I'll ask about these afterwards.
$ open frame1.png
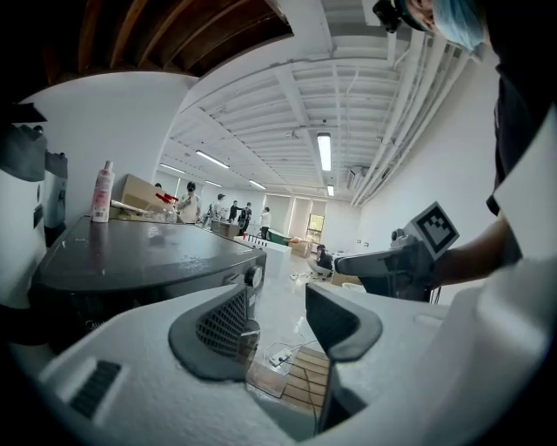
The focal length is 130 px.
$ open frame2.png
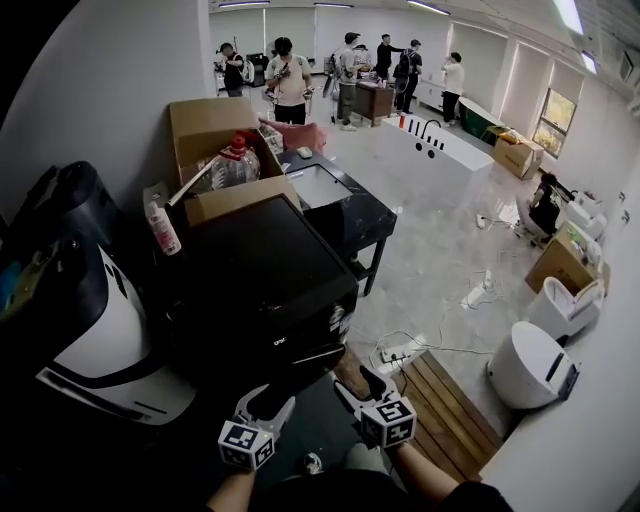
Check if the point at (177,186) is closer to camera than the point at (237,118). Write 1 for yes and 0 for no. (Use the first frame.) 0
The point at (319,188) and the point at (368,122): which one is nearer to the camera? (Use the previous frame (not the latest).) The point at (368,122).
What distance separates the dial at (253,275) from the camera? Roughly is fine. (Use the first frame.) 38 cm.
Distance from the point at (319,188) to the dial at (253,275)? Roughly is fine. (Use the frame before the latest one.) 484 cm.
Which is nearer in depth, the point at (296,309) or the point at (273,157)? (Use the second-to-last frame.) The point at (296,309).
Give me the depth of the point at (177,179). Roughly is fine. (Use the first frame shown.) 450 cm.
